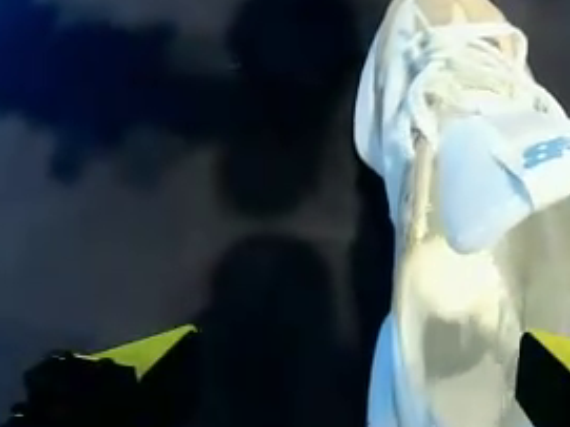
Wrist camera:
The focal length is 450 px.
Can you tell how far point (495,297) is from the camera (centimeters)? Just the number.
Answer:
21.3
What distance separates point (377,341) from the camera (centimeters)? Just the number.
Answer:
24.8
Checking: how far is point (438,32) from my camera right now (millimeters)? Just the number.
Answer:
188
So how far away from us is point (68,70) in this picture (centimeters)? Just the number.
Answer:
29.8
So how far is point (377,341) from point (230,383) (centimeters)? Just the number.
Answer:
9.1
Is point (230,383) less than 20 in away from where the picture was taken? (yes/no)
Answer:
yes
